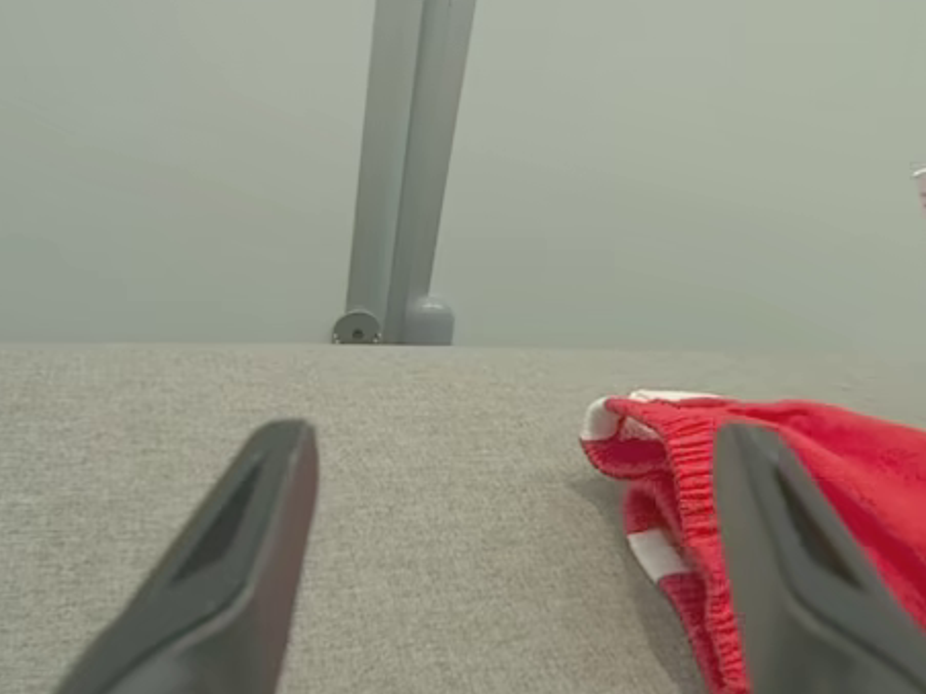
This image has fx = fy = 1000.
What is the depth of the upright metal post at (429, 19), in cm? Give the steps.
Physical size ≈ 6.9 cm
Edges: (373, 13), (472, 24)
Size in pixels = √((472 − 373)² + (24 − 13)²) = 100 px
Distance from the camera = focal length × physical size ÷ size in pixels = 1000 × 6.9 ÷ 100 = 69.0 cm
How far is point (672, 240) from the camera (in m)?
0.825
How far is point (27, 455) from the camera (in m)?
0.314
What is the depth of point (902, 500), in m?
0.297
